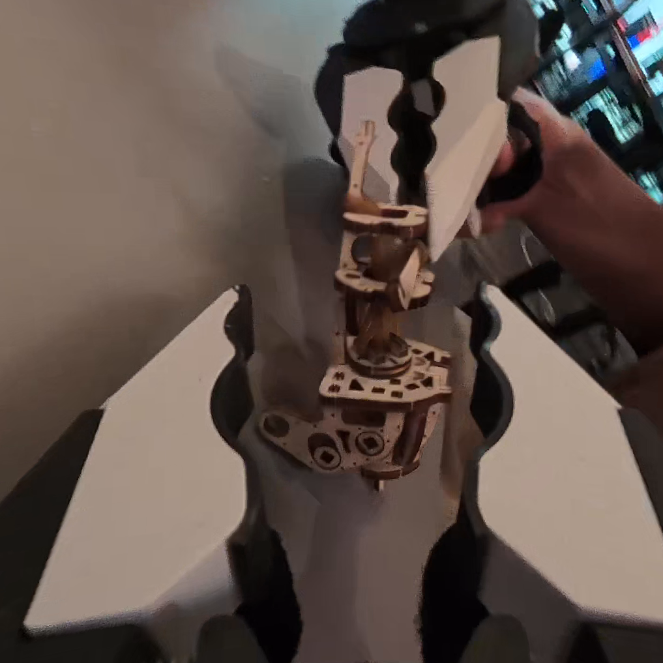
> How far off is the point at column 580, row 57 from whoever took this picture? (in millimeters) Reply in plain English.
The z-distance from the camera to the point at column 580, row 57 is 4207 millimeters.
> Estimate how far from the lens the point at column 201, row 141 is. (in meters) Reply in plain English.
The camera is separated from the point at column 201, row 141 by 0.212 meters.
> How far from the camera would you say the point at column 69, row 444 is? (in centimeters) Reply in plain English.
The point at column 69, row 444 appears at a camera distance of 8.7 centimeters.
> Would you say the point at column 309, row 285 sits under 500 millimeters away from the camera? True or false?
true
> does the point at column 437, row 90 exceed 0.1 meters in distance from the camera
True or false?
true
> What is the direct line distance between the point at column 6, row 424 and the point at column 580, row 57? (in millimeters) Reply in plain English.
The vector from the point at column 6, row 424 to the point at column 580, row 57 has a length of 5122 millimeters.
